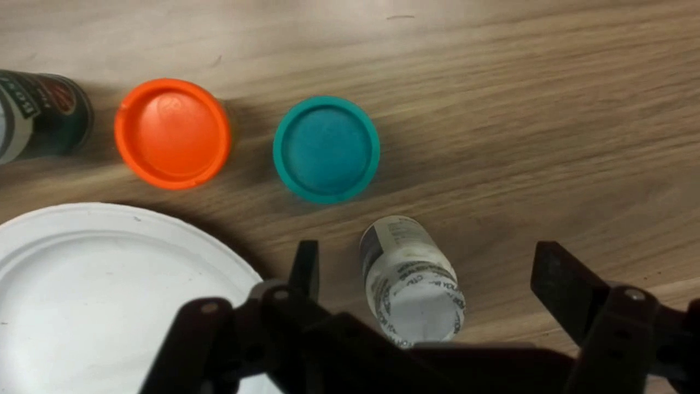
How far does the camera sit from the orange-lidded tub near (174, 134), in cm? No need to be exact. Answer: 19 centimeters.
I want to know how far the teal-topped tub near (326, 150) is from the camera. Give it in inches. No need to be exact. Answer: 8 inches.
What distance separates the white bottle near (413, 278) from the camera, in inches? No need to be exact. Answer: 7 inches.
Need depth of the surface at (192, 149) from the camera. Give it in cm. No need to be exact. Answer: 19 centimeters.
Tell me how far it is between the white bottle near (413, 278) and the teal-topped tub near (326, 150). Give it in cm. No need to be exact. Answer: 7 centimeters.
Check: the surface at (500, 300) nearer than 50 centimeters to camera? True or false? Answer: True.
